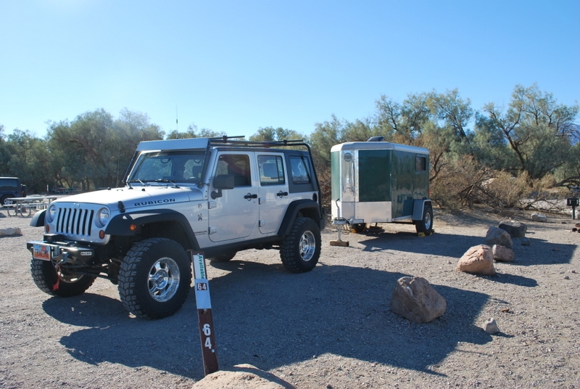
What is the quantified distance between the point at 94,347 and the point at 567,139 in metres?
31.3

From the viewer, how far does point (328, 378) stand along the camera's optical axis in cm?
391

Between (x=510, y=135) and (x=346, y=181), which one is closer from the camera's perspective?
(x=346, y=181)

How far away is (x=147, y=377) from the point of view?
3.92 metres

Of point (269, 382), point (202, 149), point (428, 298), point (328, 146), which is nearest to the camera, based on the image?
point (269, 382)

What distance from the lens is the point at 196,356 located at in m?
4.32

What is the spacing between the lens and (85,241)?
5.41 metres

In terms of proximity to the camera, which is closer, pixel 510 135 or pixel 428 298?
pixel 428 298

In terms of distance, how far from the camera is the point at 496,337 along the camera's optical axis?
16.0 ft

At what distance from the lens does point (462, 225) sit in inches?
601

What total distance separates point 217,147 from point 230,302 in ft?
6.82

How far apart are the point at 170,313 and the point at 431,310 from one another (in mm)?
2923

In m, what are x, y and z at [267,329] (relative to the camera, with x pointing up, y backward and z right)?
(-1.44, -5.06, -0.24)

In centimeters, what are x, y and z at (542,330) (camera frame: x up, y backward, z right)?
(-144, -505, 268)

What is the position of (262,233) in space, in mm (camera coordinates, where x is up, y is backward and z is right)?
(-587, -7211, -423)

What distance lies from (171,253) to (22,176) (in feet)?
116

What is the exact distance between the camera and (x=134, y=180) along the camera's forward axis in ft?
22.1

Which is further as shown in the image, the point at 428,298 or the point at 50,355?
the point at 428,298

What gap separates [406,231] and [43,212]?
10.2 meters

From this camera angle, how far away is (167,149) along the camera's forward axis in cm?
671

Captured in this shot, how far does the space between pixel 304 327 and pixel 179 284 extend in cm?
154

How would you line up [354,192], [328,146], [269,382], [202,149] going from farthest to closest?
1. [328,146]
2. [354,192]
3. [202,149]
4. [269,382]

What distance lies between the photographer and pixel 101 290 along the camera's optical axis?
6836 millimetres
